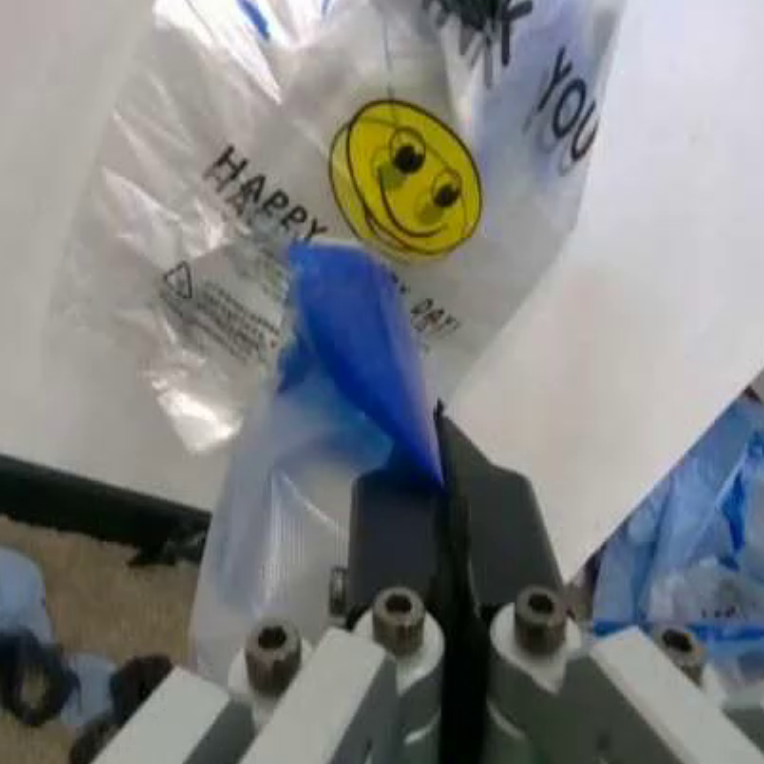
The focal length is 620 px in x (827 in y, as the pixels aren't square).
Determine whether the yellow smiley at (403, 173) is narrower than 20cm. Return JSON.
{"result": true}
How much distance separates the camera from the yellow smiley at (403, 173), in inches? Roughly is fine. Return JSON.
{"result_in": 14}
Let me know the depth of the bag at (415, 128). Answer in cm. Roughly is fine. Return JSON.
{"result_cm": 35}
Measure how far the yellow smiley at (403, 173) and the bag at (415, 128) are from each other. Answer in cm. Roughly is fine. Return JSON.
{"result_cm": 2}
